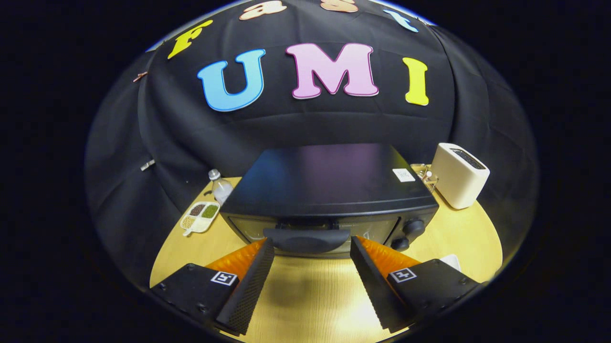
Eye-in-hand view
is the spot at x=271, y=95 closer than 100 centimeters to the camera
(yes/no)
Answer: yes
need distance the black box-shaped toaster oven at x=329, y=186 to the spot at x=441, y=162
[cm]
Answer: 46.7 centimeters
the spot at x=359, y=83 further from lens than the black box-shaped toaster oven at x=329, y=186
(yes/no)
Answer: yes
camera to the spot at x=233, y=248 distance pls
[cm]
Answer: 31.8 centimeters
